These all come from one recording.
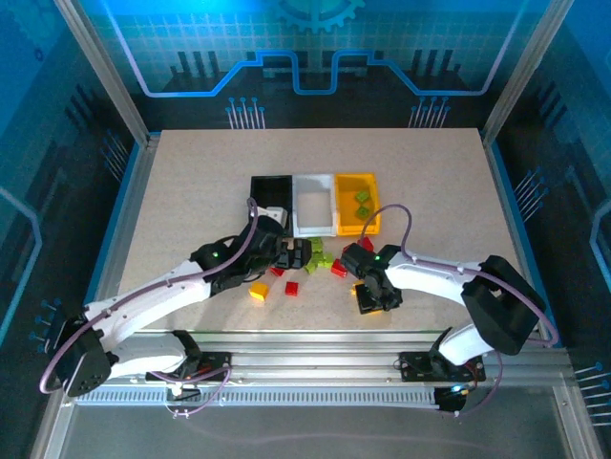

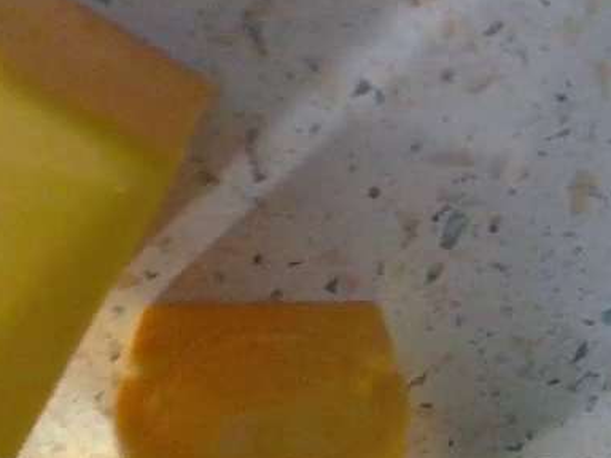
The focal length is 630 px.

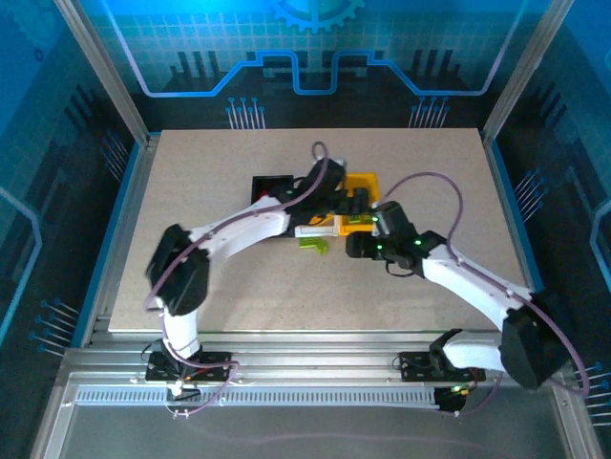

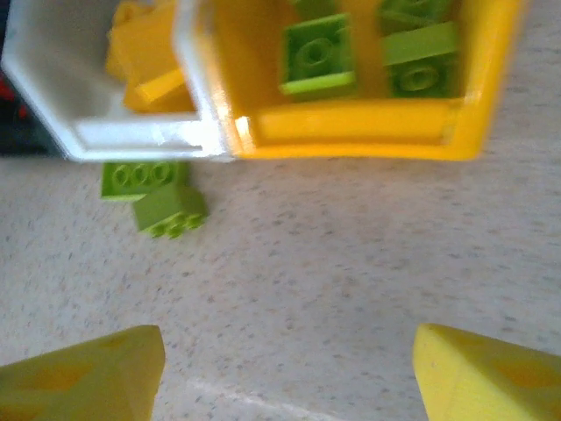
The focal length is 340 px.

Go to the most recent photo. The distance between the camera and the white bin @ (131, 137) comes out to 20.1 cm.
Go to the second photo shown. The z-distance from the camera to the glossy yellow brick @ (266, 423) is 6.5 cm.
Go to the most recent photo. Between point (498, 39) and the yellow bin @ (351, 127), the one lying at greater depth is the yellow bin @ (351, 127).
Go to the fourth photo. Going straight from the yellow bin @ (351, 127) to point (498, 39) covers 6.3 cm.
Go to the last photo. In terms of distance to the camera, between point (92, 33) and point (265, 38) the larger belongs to point (92, 33).
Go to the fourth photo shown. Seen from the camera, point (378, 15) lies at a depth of 18.0 cm.
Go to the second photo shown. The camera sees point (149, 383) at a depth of 6.9 cm.
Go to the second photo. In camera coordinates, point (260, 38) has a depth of 7.0 cm.
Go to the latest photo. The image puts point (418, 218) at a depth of 18.1 cm.
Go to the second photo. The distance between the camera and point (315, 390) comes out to 6.7 cm.
